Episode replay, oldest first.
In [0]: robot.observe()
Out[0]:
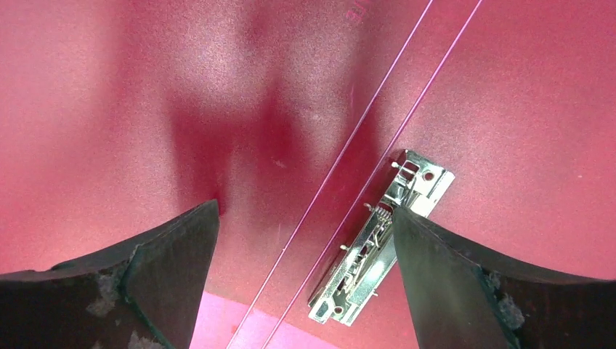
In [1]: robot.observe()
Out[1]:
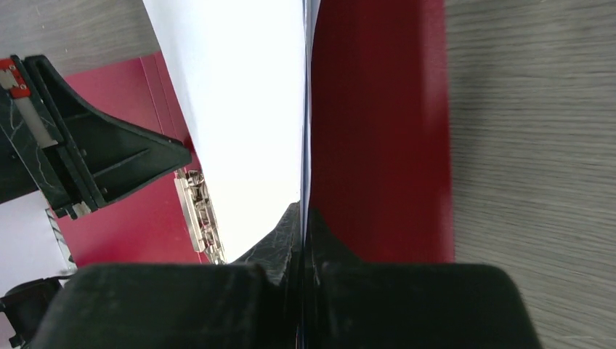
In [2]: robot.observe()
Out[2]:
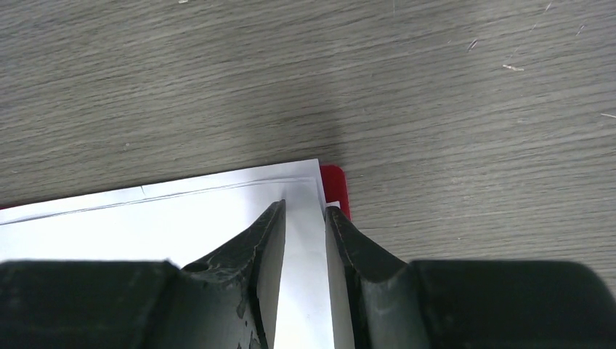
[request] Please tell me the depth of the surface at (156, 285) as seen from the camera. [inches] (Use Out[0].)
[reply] 3.6 inches
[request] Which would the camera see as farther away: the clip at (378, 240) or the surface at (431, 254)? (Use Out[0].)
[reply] the clip at (378, 240)
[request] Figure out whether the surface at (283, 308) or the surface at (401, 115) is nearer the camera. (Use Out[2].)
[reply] the surface at (401, 115)
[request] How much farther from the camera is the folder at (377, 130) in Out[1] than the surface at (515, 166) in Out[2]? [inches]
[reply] 1.2 inches
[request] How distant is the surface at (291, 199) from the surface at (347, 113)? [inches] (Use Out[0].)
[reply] 2.0 inches
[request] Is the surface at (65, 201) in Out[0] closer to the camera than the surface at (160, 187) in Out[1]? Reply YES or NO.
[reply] YES
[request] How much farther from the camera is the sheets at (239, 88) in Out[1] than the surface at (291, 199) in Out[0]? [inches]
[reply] 2.5 inches
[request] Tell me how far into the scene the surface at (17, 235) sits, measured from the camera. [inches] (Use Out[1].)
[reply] 24.8 inches
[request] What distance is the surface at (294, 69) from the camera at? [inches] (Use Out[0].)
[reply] 5.5 inches
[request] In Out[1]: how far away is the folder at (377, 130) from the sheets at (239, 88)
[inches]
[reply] 4.2 inches
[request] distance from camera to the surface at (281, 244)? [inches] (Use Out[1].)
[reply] 3.7 inches
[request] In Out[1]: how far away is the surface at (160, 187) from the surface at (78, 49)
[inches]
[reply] 7.3 inches
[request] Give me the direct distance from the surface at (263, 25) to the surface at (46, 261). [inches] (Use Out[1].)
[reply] 31.0 inches
